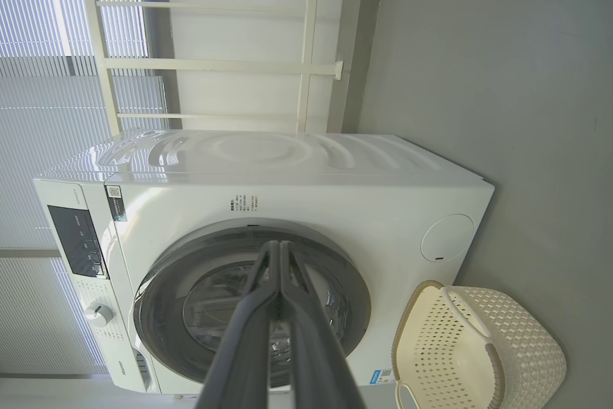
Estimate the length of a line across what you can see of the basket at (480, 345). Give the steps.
True size ≈ 29.4 cm
Edges: (393, 345), (558, 345)
Size in pixels = 558 - 393 = 165 px
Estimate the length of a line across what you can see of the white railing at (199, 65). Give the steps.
True size ≈ 92.1 cm
Edges: (97, 67), (341, 63)
Size in pixels = √((341 - 97)² + (67 - 63)²) = 244 px
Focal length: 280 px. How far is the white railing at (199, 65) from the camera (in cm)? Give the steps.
Distance = focal length · true size / size in pixels = 280 · 92.1 / 244 = 105.7 cm
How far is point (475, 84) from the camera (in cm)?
55.5
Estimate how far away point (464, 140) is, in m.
0.59
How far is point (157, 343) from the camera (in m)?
0.51
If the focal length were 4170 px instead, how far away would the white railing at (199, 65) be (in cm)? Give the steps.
Distance = focal length · true size / size in pixels = 4170 · 92.1 / 244 = 1574.0 cm
